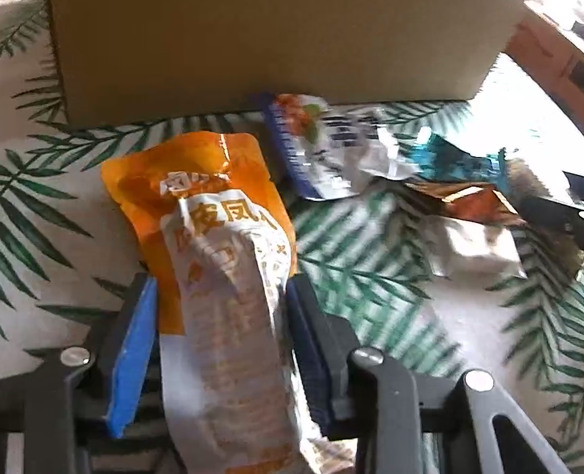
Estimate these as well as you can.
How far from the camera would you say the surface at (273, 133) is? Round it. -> 7 in
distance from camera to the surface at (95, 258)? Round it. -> 5 in
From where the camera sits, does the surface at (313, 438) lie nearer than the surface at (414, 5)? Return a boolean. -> true
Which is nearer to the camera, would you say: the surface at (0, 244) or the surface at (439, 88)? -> the surface at (0, 244)
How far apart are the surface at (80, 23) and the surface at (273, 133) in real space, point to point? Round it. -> 4 in
